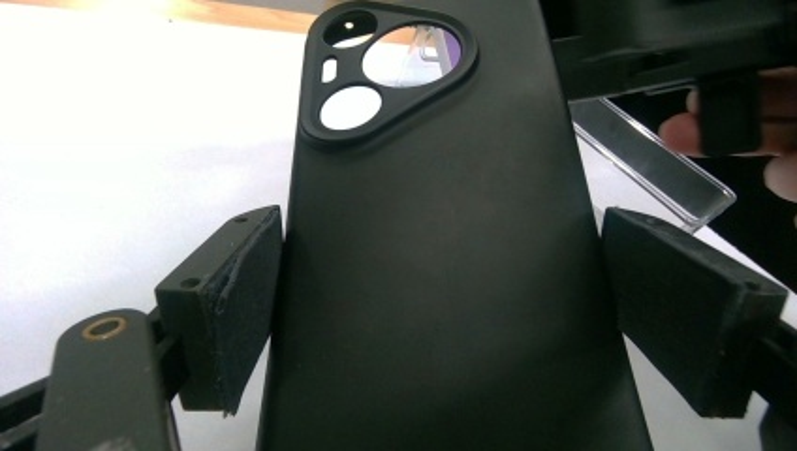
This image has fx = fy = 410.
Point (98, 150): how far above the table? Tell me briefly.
It's 0.000 metres up.
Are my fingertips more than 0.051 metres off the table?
yes
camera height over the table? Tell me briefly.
It's 0.159 metres up.
